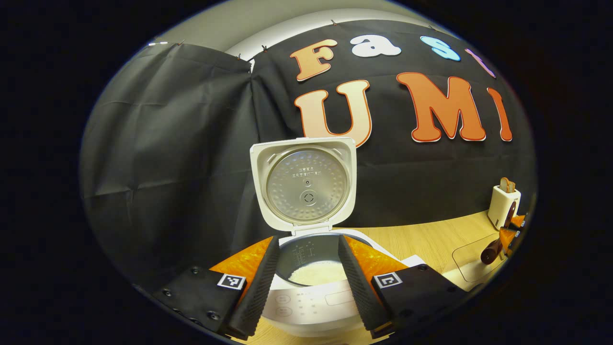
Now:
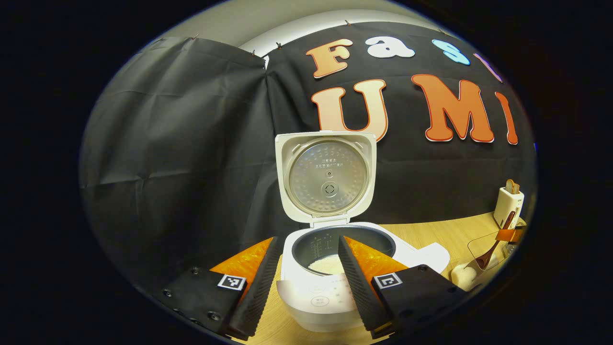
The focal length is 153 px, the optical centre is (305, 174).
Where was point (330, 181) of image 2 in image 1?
[309, 190]
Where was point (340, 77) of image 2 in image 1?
[324, 79]
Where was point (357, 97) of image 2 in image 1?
[341, 99]
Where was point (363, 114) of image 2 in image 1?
[346, 117]
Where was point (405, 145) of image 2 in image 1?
[390, 148]
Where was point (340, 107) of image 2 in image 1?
[323, 110]
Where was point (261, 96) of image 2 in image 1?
[246, 101]
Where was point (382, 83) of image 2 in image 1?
[366, 84]
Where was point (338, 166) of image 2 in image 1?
[316, 175]
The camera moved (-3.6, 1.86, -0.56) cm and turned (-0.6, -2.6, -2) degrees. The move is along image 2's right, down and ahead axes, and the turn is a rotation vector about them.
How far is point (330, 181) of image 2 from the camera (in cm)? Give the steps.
Match in image 1: (309, 190)
Lens distortion: small
With the camera's turn undone = (309, 190) rotated by (0.6, 2.6, 2) degrees = (315, 189)
Disparity in x = 315 − 330 = -15 px
Pixels from centre = 315 − 305 = 10 px
Depth = (focal length × move right − pixels from centre × move ahead) ÷ disparity = (153 × (-3.6) − 10 × (-0.56)) ÷ (-15) = (-550.8 − (-5.6)) ÷ (-15) = -545.2 ÷ (-15) = 36.3 cm
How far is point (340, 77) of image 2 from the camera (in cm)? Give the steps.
Match in image 1: (324, 79)
Lens distortion: too large to triangulate
Depth ≈ 52.2 cm
